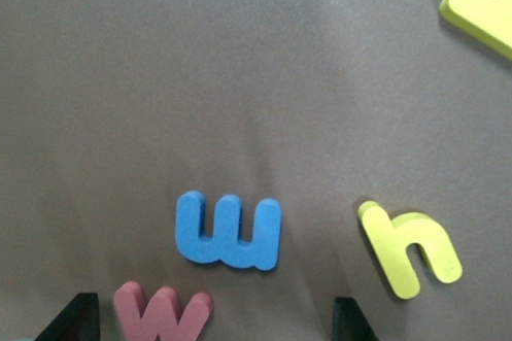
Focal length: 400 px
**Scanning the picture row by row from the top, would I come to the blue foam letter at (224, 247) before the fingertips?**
Yes.

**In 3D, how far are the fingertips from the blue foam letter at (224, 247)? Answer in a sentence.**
The blue foam letter at (224, 247) lies roughly 43 millimeters from the fingertips.

